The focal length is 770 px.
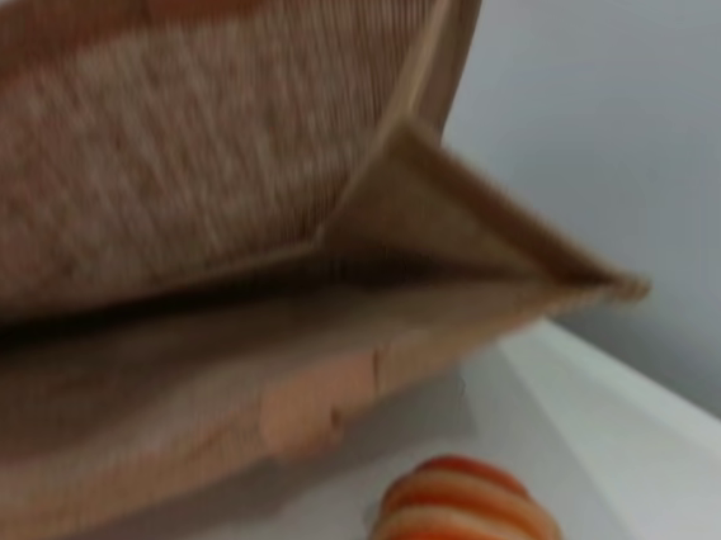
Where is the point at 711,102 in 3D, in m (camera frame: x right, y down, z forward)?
(0.168, -0.080, 0.371)

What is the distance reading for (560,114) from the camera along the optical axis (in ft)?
1.48

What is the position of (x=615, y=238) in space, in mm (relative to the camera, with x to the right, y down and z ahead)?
(145, -18, 441)

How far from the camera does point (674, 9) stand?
0.37 meters

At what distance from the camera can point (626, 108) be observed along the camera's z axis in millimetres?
412

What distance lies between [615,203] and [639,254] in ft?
0.10

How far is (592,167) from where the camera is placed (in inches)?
17.39

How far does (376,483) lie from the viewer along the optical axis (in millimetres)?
325

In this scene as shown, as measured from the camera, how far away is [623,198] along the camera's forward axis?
1.408ft

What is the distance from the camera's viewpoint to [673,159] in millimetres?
397

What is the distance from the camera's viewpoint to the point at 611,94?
418 millimetres

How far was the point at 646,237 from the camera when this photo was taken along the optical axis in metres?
0.42

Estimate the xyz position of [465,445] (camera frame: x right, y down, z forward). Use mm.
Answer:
(47, 80, 348)

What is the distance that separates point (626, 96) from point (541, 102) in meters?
0.06
